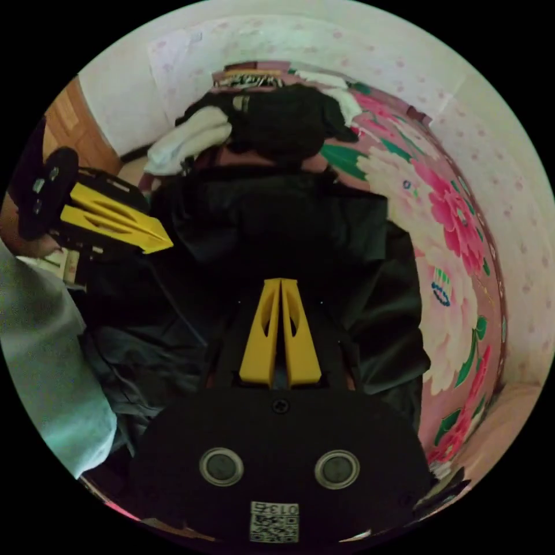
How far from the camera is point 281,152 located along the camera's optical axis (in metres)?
0.249

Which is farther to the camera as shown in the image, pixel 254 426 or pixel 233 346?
pixel 233 346

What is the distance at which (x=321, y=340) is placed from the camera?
0.242 ft

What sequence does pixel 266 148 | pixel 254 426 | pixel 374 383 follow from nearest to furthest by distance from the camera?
pixel 254 426, pixel 374 383, pixel 266 148

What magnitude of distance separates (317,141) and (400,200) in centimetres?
23.5

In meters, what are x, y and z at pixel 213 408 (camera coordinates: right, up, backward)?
(-0.022, -0.043, -0.042)

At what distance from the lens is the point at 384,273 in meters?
0.183

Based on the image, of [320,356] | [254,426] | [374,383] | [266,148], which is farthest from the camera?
[266,148]

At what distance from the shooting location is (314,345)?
7.2cm

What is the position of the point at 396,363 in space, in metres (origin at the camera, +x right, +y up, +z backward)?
(0.145, -0.100, -0.153)

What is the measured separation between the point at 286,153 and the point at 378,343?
0.344m

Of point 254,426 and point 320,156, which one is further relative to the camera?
point 320,156

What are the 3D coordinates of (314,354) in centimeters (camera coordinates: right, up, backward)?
(1.6, -3.2, -6.7)

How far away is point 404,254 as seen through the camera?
20.3 cm

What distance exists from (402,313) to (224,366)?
8.88 inches

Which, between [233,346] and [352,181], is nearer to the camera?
[233,346]

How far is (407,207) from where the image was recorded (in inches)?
11.33

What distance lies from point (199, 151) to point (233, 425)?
14.61 inches

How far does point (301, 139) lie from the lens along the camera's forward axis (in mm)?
263

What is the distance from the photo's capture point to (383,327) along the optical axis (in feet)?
0.557

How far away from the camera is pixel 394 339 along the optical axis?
16.3cm

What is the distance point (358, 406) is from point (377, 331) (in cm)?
15.5

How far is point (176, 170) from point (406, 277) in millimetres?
417
